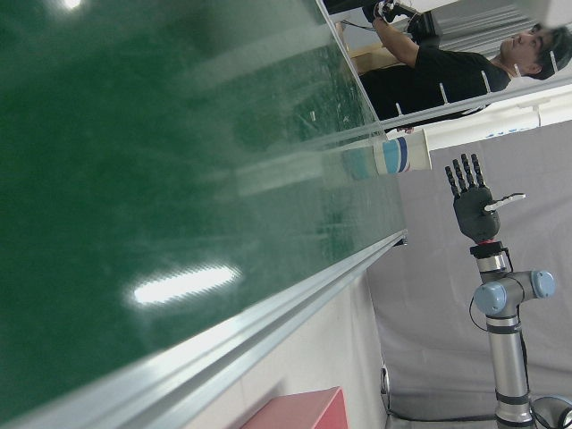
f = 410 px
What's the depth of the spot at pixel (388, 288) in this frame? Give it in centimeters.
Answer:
160.8 cm
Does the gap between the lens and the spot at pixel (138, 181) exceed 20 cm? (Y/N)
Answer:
N
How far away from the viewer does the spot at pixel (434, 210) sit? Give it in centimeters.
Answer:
154.6 cm
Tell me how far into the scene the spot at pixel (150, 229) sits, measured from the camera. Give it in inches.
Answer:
3.9 in
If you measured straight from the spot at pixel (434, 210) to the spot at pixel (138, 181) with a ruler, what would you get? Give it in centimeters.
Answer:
156.3 cm
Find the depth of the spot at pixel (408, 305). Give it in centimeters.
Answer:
158.0 cm
